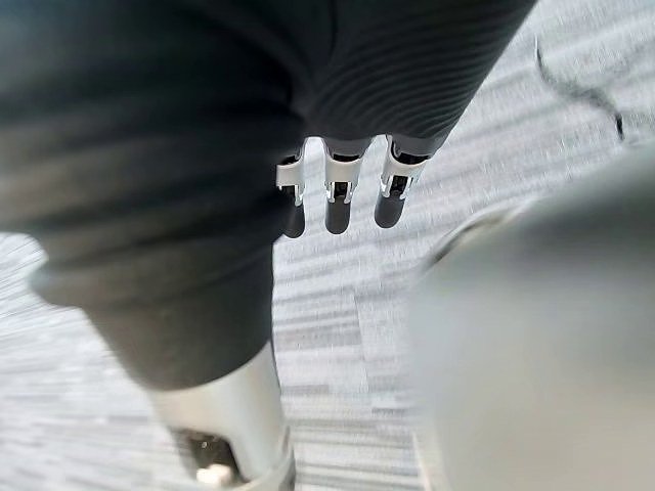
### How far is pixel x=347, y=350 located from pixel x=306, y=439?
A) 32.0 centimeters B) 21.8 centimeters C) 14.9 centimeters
B)

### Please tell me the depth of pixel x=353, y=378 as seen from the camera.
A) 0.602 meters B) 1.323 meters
A)

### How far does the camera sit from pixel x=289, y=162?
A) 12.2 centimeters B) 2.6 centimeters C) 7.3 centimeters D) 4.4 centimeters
A)

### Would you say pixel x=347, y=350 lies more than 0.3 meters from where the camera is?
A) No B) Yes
B)

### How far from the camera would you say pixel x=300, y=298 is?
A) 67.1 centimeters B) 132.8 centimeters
A)

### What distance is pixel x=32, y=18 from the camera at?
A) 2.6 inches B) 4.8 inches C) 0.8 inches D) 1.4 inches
D)

